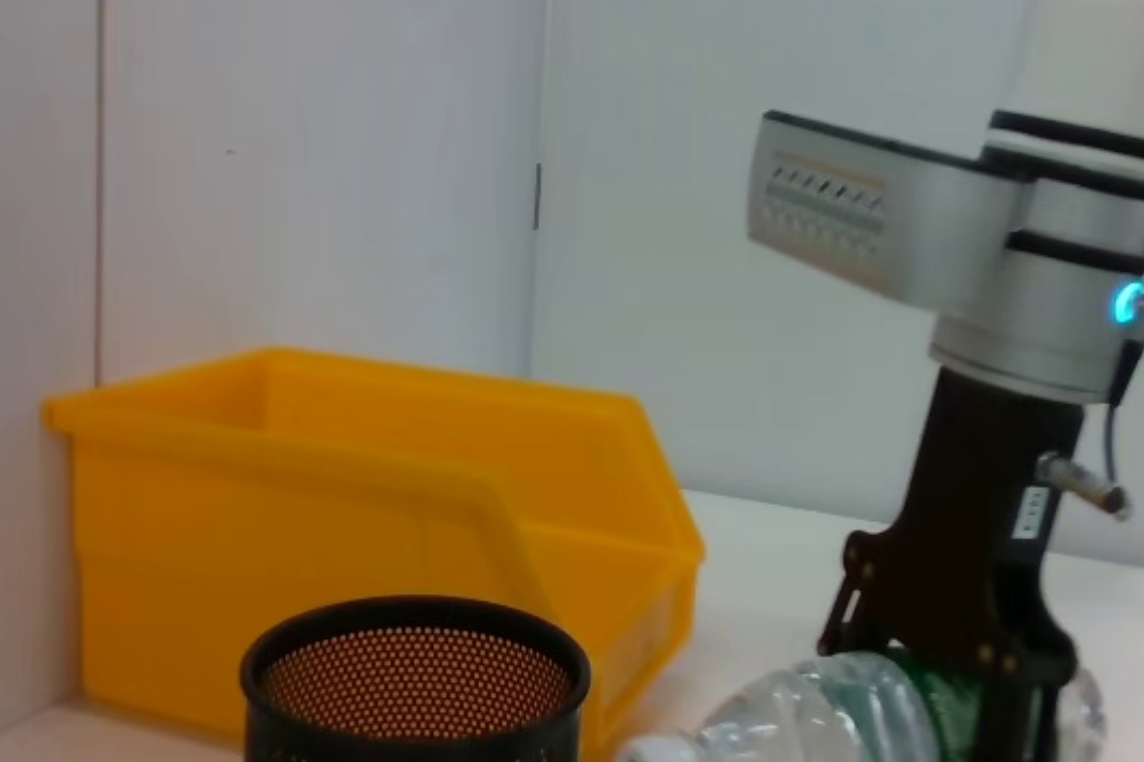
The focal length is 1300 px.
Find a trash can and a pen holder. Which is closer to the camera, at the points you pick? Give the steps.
Trash can: pixel (355, 522), depth ≈ 43.1 cm
Pen holder: pixel (413, 715), depth ≈ 34.0 cm
Depths: 34.0 < 43.1
Answer: pen holder
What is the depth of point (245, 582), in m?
0.454
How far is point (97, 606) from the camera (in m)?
0.484
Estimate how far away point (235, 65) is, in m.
0.552
